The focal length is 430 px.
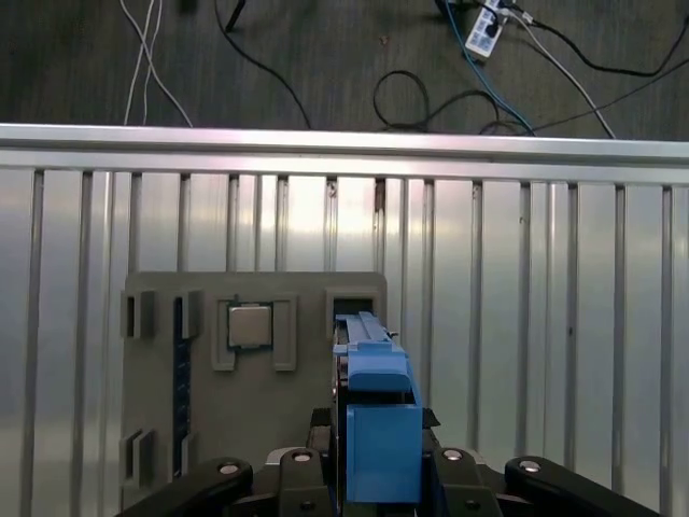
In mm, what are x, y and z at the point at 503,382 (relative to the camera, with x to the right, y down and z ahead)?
(131, 97, 347)

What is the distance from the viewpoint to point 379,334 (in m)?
0.162

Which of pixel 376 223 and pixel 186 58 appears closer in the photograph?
pixel 376 223

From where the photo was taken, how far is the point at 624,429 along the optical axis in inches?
13.65

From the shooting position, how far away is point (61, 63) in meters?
1.196

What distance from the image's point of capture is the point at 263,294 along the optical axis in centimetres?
33.4

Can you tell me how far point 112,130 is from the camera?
34.6 centimetres

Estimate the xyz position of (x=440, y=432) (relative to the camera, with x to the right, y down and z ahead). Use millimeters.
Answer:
(80, 137, 345)

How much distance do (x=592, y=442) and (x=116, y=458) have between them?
38.7cm

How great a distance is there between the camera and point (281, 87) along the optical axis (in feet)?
3.913

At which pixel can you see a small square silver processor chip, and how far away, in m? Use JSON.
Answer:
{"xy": [250, 323], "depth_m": 0.326}

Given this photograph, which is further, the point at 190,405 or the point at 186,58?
the point at 186,58

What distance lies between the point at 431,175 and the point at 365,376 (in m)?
0.261

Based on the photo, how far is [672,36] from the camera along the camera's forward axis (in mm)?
1212

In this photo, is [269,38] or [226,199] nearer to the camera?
[226,199]

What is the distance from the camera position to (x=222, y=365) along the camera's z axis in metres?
0.325

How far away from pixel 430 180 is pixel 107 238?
0.882 ft

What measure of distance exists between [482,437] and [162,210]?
0.320 m

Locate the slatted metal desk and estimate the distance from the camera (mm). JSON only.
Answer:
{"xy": [538, 323], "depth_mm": 348}
